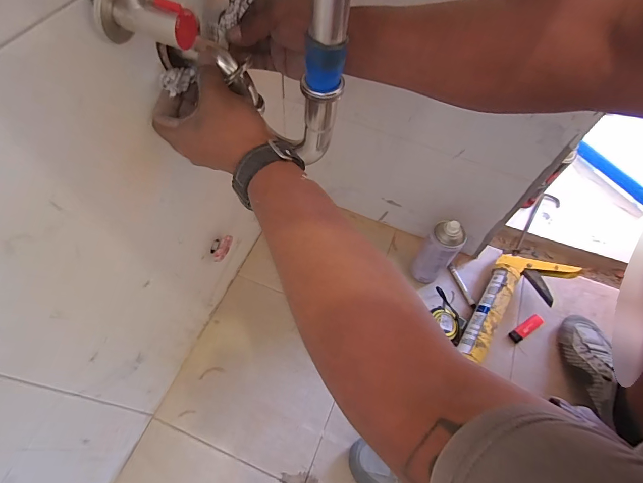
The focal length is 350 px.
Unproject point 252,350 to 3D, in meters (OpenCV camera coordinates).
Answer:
(-0.137, 0.214, 0.698)

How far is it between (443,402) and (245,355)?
1.805ft

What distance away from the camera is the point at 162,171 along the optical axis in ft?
1.347

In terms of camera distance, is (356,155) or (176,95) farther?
(356,155)

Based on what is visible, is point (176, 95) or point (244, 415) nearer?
point (176, 95)

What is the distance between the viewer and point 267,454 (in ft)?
1.983

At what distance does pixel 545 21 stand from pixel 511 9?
31 millimetres

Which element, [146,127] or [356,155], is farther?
[356,155]

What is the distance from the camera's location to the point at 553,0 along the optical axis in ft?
0.917

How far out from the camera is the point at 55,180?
0.962 ft

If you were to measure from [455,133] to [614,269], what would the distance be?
0.553 metres

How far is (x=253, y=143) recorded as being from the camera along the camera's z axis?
31.1 cm

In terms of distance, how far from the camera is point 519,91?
1.021 ft

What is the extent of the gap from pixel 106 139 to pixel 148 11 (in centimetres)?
13.2

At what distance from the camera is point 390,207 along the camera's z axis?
78.4 cm

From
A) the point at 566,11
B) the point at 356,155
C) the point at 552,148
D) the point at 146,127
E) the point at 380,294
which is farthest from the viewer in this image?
the point at 356,155

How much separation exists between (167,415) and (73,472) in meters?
0.168

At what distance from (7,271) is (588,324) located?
906 millimetres

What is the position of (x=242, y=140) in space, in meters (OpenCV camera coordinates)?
(-0.069, -0.088, 0.310)

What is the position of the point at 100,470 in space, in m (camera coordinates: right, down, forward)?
(-0.321, 0.333, 0.516)

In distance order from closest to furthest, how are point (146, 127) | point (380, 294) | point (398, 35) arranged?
1. point (380, 294)
2. point (398, 35)
3. point (146, 127)

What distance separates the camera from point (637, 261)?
797 mm

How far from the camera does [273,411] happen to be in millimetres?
643
